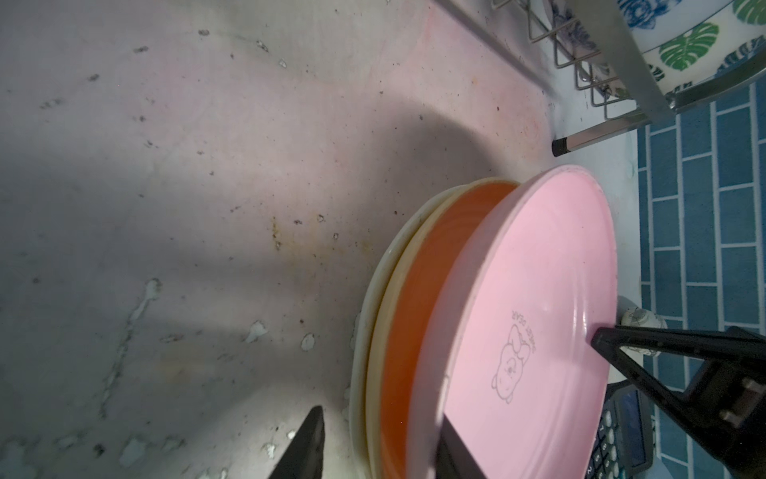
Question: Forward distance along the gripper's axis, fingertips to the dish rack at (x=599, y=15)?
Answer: approximately 0.089m

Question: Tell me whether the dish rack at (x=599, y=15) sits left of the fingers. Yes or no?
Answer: no

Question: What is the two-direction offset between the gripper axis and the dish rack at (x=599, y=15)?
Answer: right: 0.102m, up: 0.125m

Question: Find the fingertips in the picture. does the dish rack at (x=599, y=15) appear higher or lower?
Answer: higher

